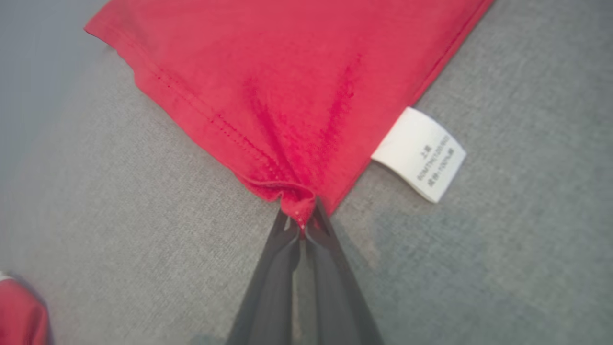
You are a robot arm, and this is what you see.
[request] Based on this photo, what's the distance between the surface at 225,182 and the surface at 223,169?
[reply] The distance is about 0.007 m.
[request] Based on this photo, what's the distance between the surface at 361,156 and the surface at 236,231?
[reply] The distance is about 0.066 m.
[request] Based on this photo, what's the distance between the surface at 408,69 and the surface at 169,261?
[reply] The distance is about 0.145 m.
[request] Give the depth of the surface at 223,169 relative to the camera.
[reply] I'd estimate 0.122 m.
